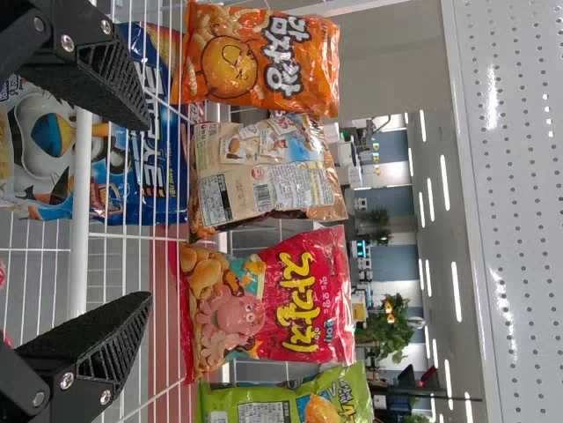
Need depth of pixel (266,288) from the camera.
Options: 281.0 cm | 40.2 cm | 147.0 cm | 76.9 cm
40.2 cm
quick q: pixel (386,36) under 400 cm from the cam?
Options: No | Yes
Yes
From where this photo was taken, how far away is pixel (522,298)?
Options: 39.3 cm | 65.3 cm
39.3 cm
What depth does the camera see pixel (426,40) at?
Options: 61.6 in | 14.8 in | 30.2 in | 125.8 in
61.6 in
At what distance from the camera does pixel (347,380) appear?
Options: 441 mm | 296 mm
441 mm
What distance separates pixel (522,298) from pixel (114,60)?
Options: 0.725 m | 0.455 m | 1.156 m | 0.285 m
0.455 m
